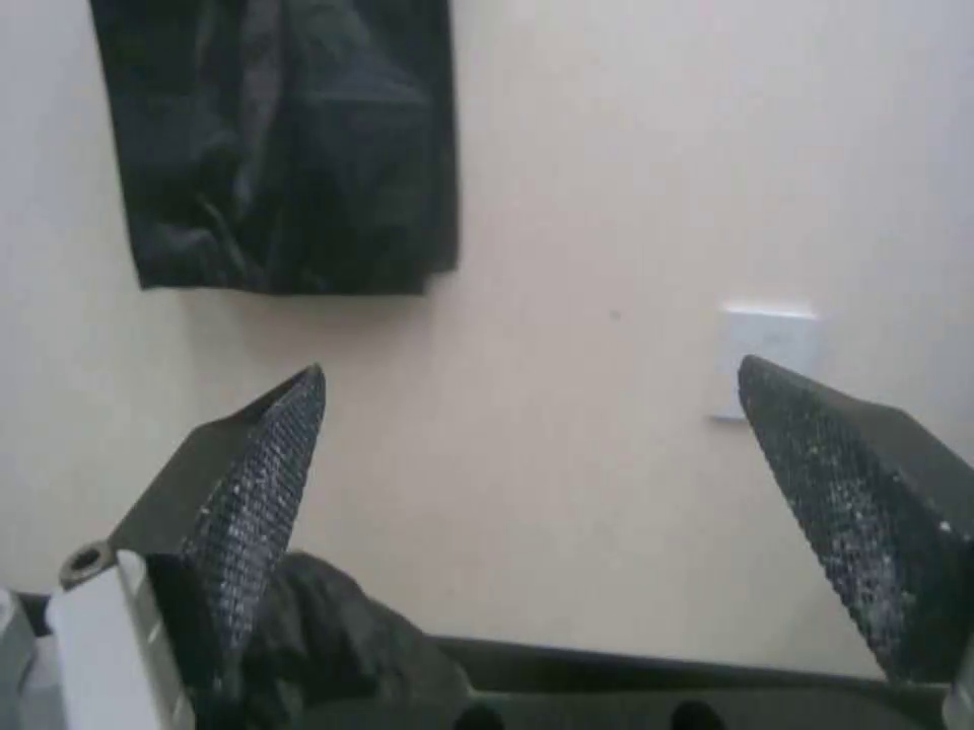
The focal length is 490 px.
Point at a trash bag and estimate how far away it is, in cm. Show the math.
Pixel: (285, 140)
Endpoints: (117, 147), (455, 147)
Apparent size = 455 - 117 = 338 px
Physical size ≈ 30.8 cm
Distance from the camera = focal length · physical size / apparent size = 490 · 30.8 / 338 = 44.7 cm
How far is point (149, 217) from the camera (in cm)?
46.1
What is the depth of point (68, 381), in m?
0.60
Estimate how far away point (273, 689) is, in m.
0.35
